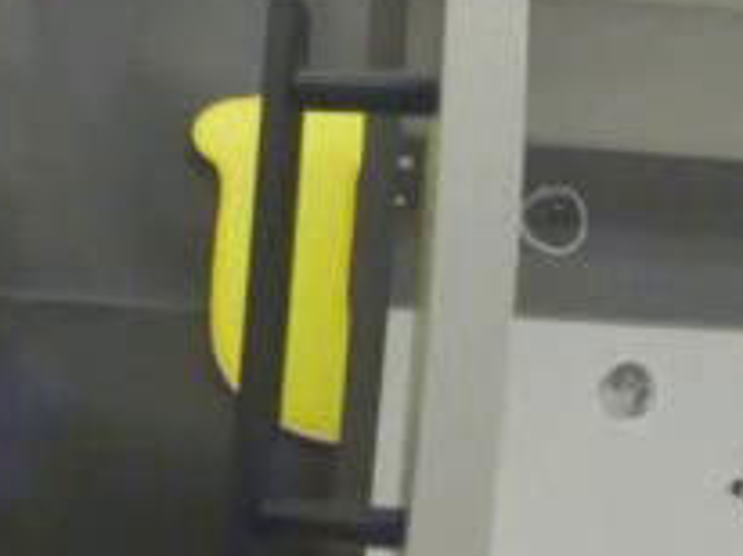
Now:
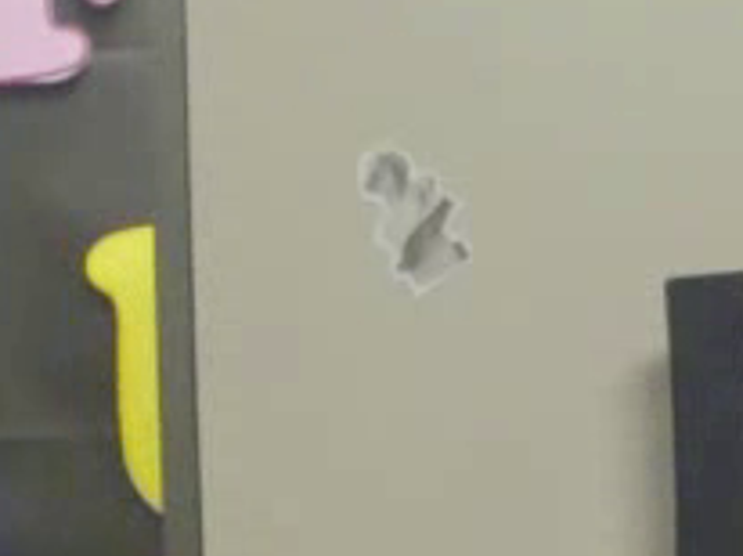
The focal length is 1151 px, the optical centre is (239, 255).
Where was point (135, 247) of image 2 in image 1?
[242, 117]
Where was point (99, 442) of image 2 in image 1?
[186, 315]
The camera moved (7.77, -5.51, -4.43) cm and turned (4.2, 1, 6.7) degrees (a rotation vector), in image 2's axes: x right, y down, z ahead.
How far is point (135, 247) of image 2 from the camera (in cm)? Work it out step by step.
Match in image 1: (242, 117)
Lens distortion: too large to triangulate
Depth ≈ 115.1 cm
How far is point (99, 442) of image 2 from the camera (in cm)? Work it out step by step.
Match in image 1: (186, 315)
Lens distortion: too large to triangulate
Depth ≈ 110.2 cm
